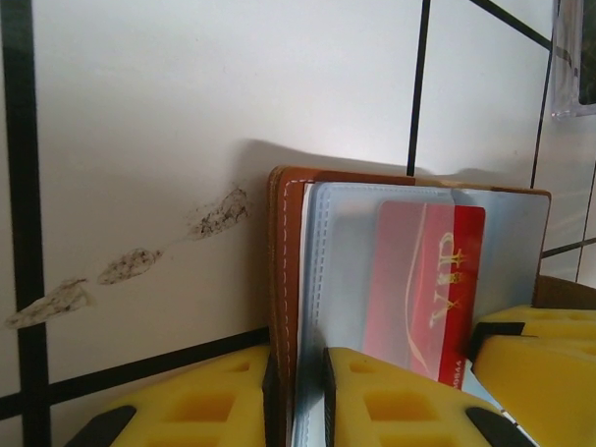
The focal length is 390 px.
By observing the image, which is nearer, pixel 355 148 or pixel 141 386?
pixel 141 386

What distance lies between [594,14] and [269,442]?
0.721ft

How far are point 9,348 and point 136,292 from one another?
0.068 ft

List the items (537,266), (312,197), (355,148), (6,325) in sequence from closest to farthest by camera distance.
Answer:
(6,325)
(312,197)
(355,148)
(537,266)

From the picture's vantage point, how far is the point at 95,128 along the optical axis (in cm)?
6.4

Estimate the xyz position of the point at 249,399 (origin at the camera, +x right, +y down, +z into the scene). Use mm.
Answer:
(-8, 30, 67)

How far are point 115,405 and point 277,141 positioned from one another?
61 mm

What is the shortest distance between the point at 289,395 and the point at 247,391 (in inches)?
0.89

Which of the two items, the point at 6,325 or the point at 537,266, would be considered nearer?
the point at 6,325

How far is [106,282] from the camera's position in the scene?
0.225 ft

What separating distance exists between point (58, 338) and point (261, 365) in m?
0.037

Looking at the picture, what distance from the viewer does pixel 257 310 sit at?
0.091 meters

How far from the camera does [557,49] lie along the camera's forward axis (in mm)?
177

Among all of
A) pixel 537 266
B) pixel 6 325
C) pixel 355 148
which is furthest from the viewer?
pixel 537 266

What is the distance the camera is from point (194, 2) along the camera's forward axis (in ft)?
0.233

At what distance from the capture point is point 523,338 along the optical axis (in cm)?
12.4

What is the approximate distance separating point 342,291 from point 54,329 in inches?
2.34

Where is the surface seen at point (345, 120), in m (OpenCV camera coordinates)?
(0.012, -0.027, 0.100)

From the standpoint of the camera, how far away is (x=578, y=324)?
13.3cm

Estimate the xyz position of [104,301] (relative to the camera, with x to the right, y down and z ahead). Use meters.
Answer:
(-0.035, 0.014, 0.069)

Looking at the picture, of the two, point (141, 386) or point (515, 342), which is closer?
point (141, 386)

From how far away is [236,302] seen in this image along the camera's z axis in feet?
0.286

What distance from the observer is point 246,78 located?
0.080m
